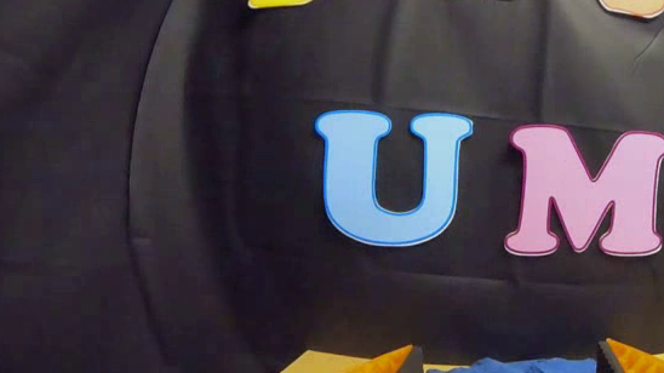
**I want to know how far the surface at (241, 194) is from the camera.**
0.87 metres

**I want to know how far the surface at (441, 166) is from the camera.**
0.71 metres

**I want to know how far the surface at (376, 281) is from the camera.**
0.77 metres

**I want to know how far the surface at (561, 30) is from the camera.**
0.63 metres

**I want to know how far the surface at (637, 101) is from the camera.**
0.57 metres

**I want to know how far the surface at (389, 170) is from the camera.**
0.75 metres

